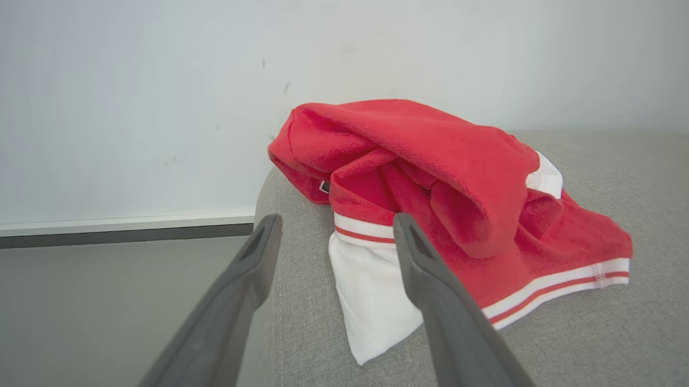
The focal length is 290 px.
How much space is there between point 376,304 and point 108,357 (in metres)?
0.516

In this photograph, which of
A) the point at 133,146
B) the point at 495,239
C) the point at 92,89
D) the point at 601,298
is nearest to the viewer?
the point at 495,239

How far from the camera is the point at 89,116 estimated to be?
0.429 meters

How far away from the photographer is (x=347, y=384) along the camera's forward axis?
0.144 meters

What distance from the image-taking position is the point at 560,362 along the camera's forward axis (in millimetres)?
137

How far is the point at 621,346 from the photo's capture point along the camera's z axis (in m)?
0.140

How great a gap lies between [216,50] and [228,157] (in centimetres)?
17.3

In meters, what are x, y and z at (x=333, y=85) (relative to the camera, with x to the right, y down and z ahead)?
(-0.017, -0.167, 0.443)

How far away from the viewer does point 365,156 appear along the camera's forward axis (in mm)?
164

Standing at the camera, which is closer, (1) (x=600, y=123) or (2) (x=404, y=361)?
(2) (x=404, y=361)

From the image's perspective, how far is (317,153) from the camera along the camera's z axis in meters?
0.173

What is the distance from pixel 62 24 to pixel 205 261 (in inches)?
16.75

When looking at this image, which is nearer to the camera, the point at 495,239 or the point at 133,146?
the point at 495,239

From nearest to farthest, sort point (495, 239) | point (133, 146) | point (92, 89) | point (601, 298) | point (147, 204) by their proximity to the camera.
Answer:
point (495, 239) < point (601, 298) < point (92, 89) < point (133, 146) < point (147, 204)

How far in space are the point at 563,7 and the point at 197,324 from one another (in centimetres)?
57.5

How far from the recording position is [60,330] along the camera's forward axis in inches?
17.27

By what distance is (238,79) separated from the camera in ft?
1.391

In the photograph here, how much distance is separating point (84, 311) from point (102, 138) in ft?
1.015

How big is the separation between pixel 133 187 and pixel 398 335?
567 mm

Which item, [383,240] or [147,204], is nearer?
[383,240]

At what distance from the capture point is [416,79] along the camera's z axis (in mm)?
451

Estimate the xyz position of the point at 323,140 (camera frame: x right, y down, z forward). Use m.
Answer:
(-0.013, -0.032, 0.173)

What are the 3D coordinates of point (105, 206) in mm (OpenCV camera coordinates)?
(-469, 24, 535)
